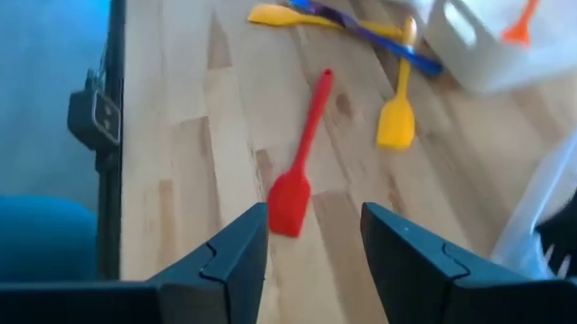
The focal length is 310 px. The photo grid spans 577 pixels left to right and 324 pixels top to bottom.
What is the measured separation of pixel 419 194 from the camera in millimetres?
309

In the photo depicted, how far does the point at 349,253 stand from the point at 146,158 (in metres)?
0.227

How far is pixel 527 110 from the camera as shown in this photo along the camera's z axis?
0.357 metres

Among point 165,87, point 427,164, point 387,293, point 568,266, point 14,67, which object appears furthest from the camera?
point 14,67

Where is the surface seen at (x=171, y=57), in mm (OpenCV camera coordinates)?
(-150, -134, 402)

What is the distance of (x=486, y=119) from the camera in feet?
1.155

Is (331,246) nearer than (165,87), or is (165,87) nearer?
(331,246)

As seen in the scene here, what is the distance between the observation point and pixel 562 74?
0.382 meters

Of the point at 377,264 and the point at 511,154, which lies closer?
the point at 377,264

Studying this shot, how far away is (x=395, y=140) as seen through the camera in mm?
334

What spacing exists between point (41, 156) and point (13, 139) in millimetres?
176

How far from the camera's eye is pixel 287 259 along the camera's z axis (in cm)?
28.1

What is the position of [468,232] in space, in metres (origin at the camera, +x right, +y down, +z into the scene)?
(0.167, 0.066, 0.291)

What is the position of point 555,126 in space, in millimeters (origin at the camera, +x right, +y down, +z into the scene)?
(298, -40, 347)

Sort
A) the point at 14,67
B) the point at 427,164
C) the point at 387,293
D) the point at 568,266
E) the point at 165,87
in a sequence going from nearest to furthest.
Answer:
the point at 387,293
the point at 568,266
the point at 427,164
the point at 165,87
the point at 14,67

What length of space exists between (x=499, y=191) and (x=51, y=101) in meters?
1.742

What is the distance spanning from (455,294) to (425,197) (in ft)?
0.894

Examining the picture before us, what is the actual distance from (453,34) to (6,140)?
1.705 metres

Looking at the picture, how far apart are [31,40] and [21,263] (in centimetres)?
168.7

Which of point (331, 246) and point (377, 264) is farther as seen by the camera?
point (331, 246)

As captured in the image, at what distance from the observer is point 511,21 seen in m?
0.426

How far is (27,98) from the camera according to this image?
4.728 feet

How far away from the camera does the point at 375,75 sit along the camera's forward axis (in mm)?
384
